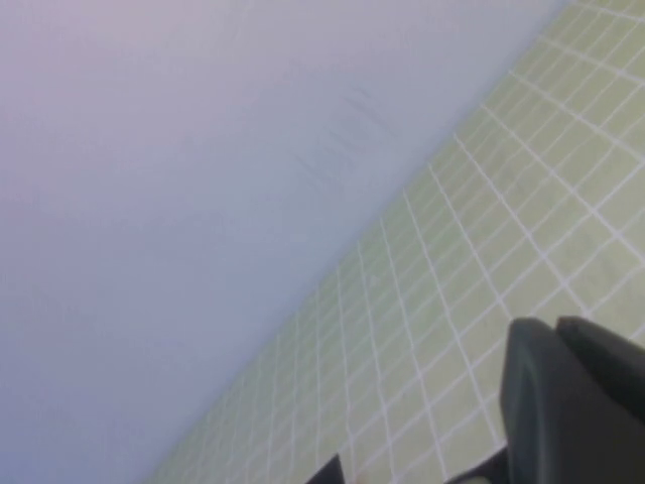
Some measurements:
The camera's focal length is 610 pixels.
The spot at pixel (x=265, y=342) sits 0.939 metres from the camera.
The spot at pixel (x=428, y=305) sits 0.612 metres from the camera.
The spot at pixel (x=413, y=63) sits 0.726 metres from the camera.
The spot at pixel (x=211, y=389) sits 0.988 metres from the camera.
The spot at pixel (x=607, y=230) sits 0.447 metres from the camera.
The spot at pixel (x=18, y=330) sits 0.896 metres from the camera.
